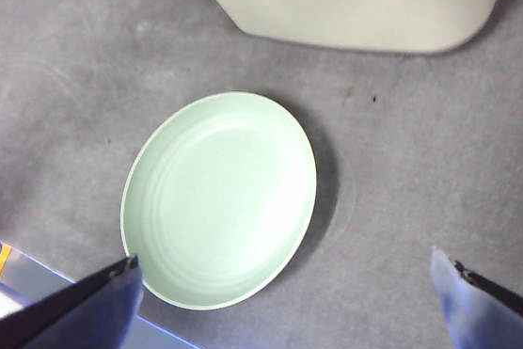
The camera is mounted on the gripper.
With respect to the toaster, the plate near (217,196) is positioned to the left in the frame.
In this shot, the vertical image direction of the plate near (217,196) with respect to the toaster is down.
